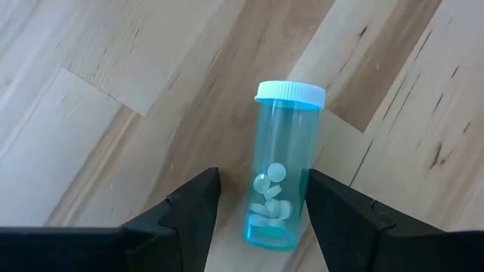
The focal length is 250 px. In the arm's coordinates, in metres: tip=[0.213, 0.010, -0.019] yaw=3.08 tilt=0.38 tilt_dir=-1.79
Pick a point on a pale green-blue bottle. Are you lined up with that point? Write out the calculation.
Pale green-blue bottle: pixel (278, 177)
Going straight down, the gripper lands at: (266, 180)
Offset right in the image ≈ 0.003 m
Offset up in the image ≈ 0.002 m
Image right, in the arm's axes = (cos(yaw), sin(yaw)) = (cos(3.08), sin(3.08)) = (-0.998, 0.062)
Image up, in the arm's axes = (-sin(yaw), cos(yaw)) = (-0.062, -0.998)
Move = offset right × image right + offset up × image up = 0.003 × (-0.998, 0.062) + 0.002 × (-0.062, -0.998) = (-0.003, -0.002) m
New position = tip + move = (0.213, 0.010) + (-0.003, -0.002) = (0.210, 0.008) m
Length of the move = √((-0.003)² + (-0.002)²) = 0.004 m
Lined up (within 0.02 m)? 0.004 < 0.02, so yes
